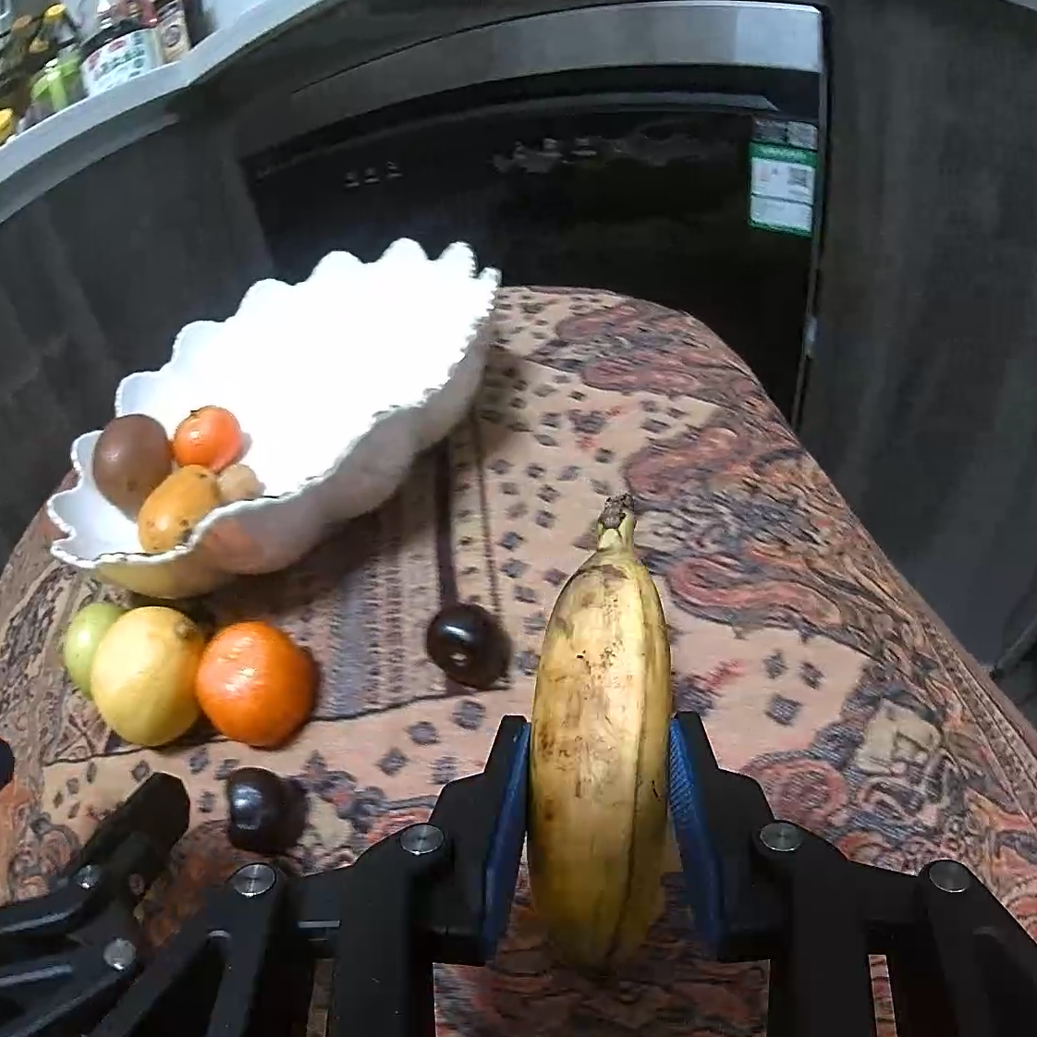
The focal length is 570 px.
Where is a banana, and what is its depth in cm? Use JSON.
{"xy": [602, 729], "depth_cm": 10.5}
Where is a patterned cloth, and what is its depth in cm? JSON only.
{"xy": [822, 591], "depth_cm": 20.2}
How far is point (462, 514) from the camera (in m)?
0.247
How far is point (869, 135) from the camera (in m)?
0.252
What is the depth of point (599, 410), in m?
0.281
